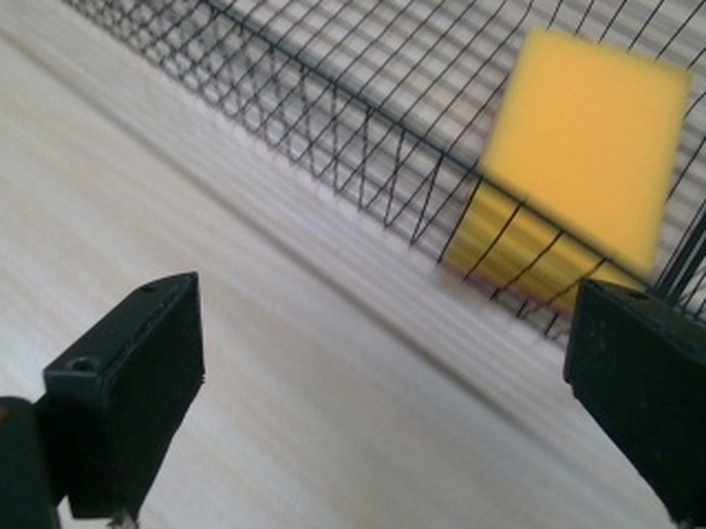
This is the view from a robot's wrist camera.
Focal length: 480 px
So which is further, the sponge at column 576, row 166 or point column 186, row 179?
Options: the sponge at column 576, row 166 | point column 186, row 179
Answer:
point column 186, row 179
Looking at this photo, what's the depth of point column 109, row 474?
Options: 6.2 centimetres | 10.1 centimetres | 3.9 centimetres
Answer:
6.2 centimetres
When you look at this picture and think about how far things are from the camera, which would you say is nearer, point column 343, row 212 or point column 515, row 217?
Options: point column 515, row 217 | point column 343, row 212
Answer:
point column 515, row 217
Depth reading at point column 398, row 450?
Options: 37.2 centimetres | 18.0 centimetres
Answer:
18.0 centimetres
